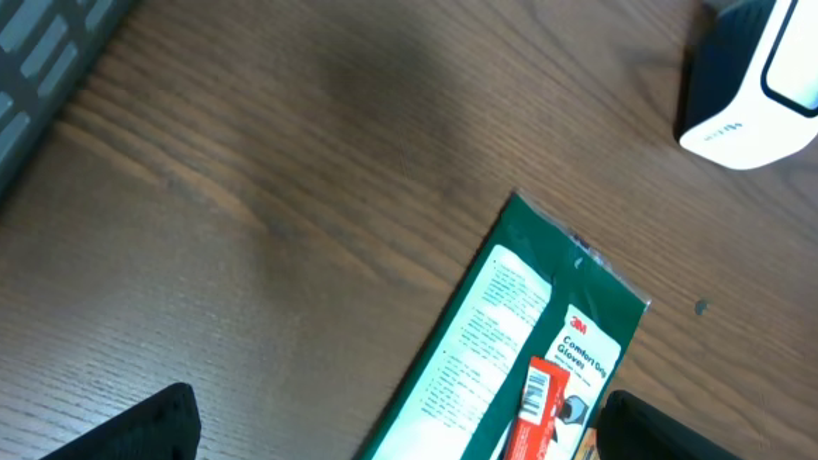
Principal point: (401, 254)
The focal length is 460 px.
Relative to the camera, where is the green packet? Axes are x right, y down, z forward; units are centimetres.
(9.7, 3.3, 31.1)
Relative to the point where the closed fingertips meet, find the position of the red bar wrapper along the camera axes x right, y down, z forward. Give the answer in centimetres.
(9.7, 4.6, 20.7)
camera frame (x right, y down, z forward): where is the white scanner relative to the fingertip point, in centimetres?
(27.0, -17.6, 23.6)
